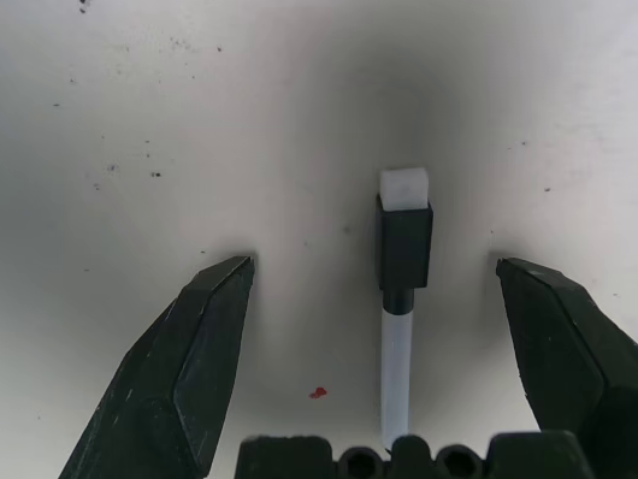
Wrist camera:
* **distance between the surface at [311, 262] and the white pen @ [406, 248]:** 2.5 cm
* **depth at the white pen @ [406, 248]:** 11.6 cm
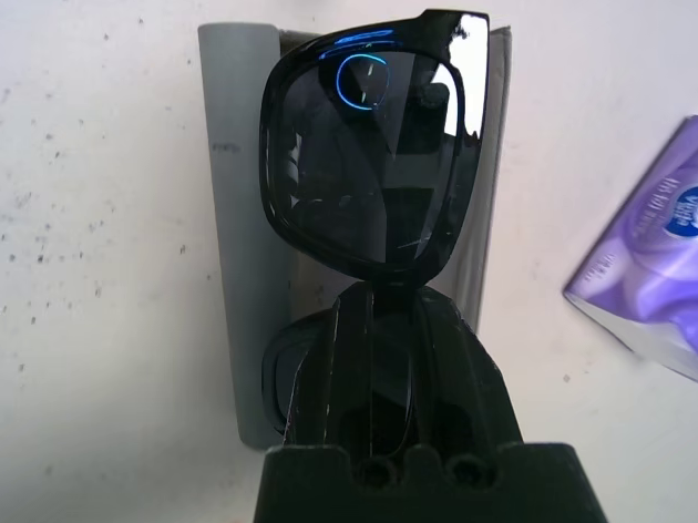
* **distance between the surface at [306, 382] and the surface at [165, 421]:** 11.6 cm
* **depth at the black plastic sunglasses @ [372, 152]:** 11.1 cm
